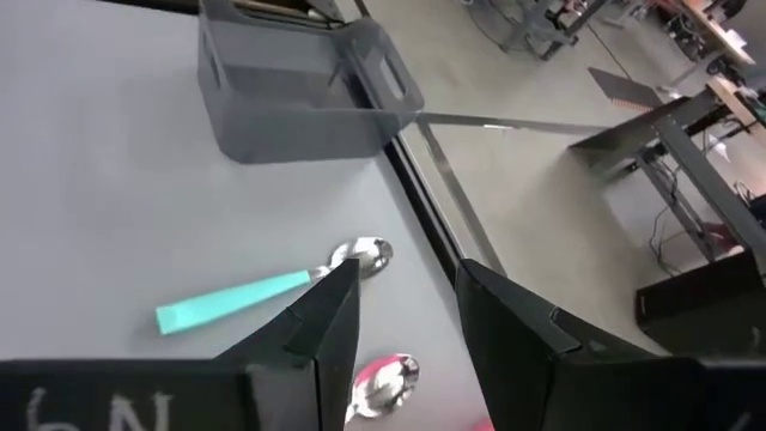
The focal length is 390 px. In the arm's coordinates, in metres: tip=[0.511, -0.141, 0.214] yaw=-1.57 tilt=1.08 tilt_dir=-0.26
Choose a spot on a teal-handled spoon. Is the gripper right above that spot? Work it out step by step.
Teal-handled spoon: pixel (257, 291)
Spot straight below the gripper: (259, 413)
Offset right in the picture: about -0.019 m
Offset up in the picture: about 0.079 m
Picture right, in the arm's axes = (cos(yaw), sin(yaw)) = (cos(-1.57), sin(-1.57)) = (0.001, -1.000)
Picture up, in the arm's axes = (-sin(yaw), cos(yaw)) = (1.000, 0.001)
Move = offset right * picture right + offset up * picture up = -0.019 * (0.001, -1.000) + 0.079 * (1.000, 0.001) = (0.079, 0.019) m
New position = tip + move = (0.511, -0.141) + (0.079, 0.019) = (0.590, -0.122) m
Length of the move = sqrt(0.079^2 + 0.019^2) = 0.081 m
Lined up (within 0.02 m)? 0.081 >= 0.02, so no
